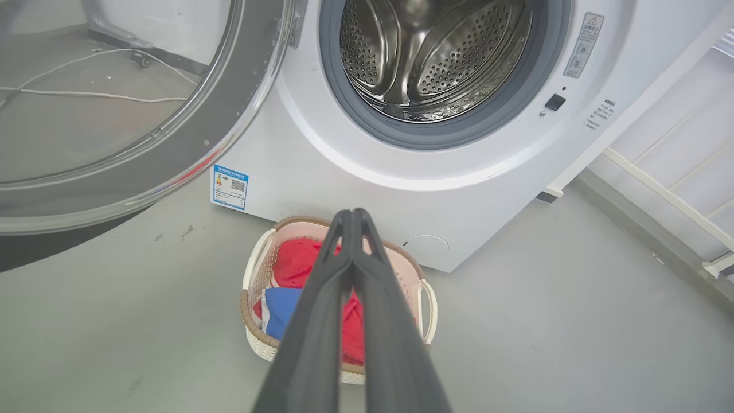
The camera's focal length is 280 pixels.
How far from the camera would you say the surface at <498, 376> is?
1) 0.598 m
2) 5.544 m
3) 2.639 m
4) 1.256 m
1
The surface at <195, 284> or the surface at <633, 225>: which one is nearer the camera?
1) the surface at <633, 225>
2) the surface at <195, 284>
2
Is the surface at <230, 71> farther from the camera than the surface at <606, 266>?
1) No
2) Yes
1
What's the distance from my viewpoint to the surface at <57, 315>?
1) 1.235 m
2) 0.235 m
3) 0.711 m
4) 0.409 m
4
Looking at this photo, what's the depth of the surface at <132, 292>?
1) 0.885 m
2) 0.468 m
2
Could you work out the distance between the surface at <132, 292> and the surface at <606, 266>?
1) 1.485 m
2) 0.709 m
1
